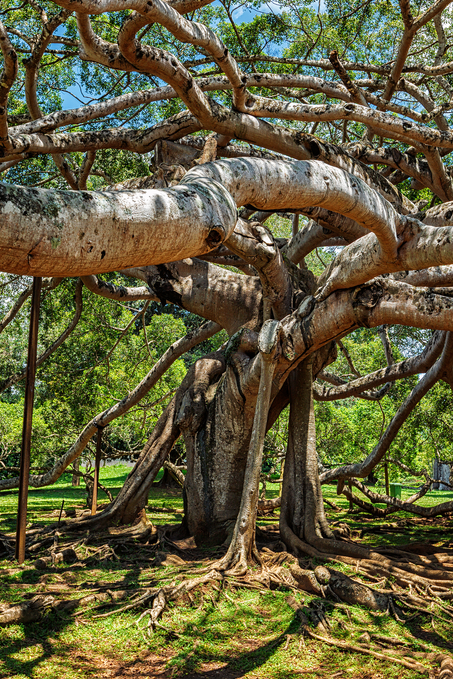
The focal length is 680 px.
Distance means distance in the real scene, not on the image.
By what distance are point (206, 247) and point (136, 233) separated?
0.42 metres

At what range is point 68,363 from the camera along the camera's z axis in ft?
43.5

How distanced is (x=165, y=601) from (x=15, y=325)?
10.9 meters

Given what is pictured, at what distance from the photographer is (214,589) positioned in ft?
19.3

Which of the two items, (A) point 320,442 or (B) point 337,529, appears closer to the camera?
(B) point 337,529

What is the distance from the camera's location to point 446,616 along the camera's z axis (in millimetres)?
5675

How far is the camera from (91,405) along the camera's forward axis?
41.8 feet

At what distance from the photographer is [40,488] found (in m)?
21.0

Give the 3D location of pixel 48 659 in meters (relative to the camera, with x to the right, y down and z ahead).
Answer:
(-1.18, 2.12, 4.65)

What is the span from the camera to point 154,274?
8.44 meters

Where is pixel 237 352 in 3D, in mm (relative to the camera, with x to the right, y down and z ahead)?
(134, 155, 8211)

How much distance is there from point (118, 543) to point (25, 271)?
247 inches

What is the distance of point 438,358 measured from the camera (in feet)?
31.1

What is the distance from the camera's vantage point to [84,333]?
46.1 ft

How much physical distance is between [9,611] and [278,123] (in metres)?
6.33

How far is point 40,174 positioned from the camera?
35.5 ft

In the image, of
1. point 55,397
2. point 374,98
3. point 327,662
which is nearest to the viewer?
point 327,662

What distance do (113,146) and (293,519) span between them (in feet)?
15.1

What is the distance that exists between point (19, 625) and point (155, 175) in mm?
4678

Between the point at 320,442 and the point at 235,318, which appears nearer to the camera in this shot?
the point at 235,318

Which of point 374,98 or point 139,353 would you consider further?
point 139,353

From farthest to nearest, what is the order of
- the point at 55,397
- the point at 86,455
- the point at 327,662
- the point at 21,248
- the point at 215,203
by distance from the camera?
the point at 86,455, the point at 55,397, the point at 327,662, the point at 215,203, the point at 21,248

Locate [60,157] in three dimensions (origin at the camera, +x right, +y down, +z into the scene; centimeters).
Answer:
(-197, -216, 791)
